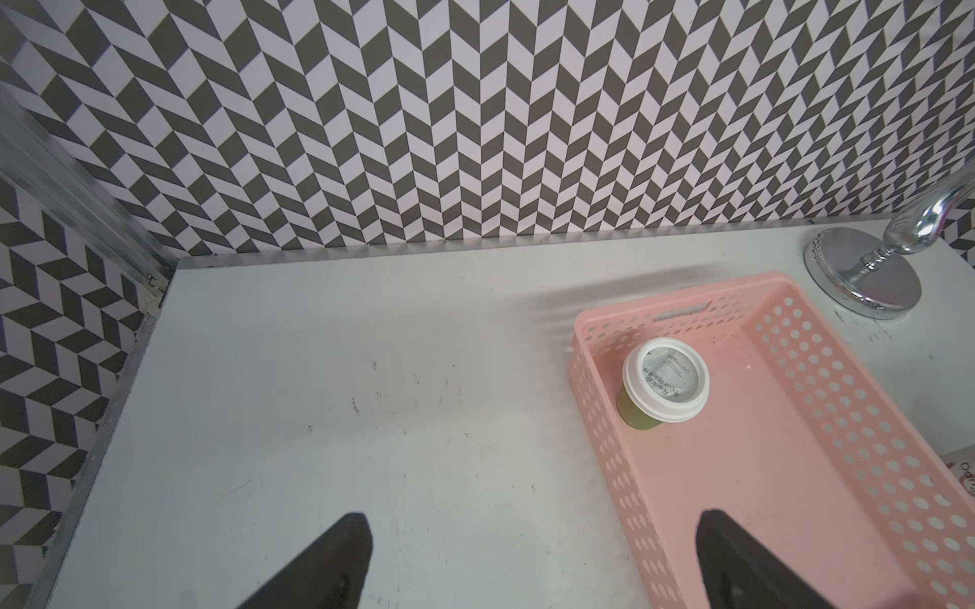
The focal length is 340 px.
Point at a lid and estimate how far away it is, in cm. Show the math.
Pixel: (665, 371)
Edges: (634, 403), (701, 357)
Size in pixels = √((701 − 634)² + (403 − 357)²) = 81 px
Actual size ≈ 7.4 cm
Depth = focal length × actual size / size in pixels = 340 × 7.4 / 81 = 31.1 cm
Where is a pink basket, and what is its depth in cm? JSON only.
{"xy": [800, 451], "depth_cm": 35.3}
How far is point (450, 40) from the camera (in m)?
0.298
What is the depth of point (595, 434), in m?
0.315
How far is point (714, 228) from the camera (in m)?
0.549
